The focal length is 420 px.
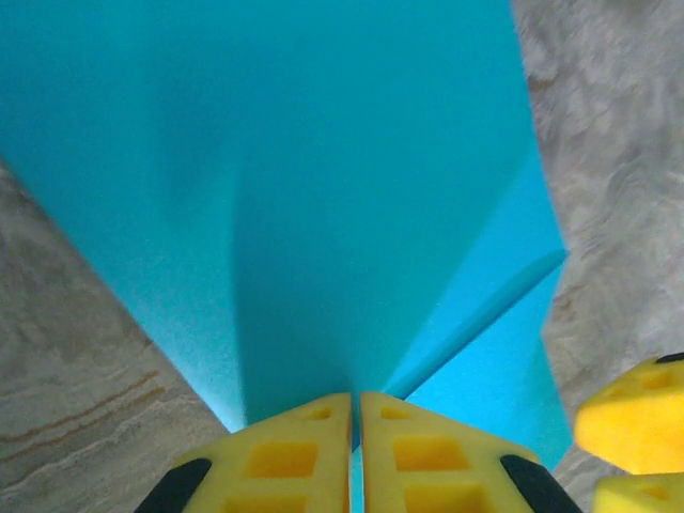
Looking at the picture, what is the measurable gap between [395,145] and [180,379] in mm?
65

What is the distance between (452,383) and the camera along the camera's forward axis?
0.114 metres

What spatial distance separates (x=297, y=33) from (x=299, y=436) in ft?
0.233

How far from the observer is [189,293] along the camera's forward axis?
0.074m

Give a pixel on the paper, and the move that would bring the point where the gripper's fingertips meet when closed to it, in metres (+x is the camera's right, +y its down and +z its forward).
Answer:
(321, 160), offset (-0.006, -0.054, -0.012)

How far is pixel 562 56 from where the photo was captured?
0.135 meters

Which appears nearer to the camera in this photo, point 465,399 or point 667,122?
point 465,399

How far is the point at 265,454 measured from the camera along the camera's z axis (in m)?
0.070

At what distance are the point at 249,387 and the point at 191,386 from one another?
11 mm

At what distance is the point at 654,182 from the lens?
18.5 centimetres

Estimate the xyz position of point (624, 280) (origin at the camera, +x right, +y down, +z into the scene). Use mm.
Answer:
(121, 10, 181)

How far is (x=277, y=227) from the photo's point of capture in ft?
0.257

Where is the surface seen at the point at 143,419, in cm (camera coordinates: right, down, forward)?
(-3.9, 3.1, 7.9)

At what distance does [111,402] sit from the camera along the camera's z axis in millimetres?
75

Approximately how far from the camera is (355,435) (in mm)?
89

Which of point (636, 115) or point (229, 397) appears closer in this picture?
point (229, 397)

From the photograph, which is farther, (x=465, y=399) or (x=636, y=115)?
(x=636, y=115)

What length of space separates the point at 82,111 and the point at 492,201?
93 millimetres
